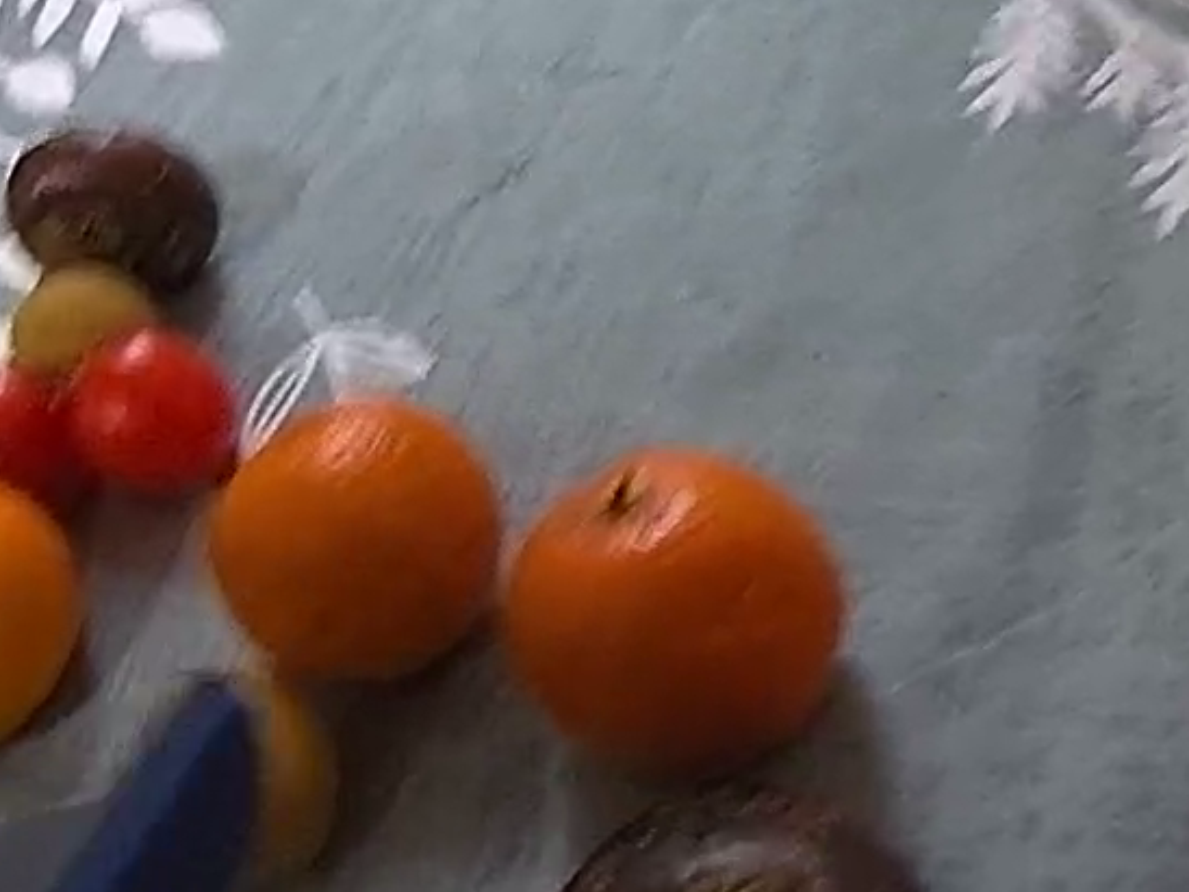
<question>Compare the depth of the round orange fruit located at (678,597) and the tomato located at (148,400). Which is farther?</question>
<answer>The tomato is further.</answer>
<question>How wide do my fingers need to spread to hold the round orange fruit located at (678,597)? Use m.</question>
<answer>0.038 m, roughly.</answer>
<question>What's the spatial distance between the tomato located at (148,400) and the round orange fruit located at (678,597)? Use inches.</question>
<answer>Best guess: 4.0 in.</answer>
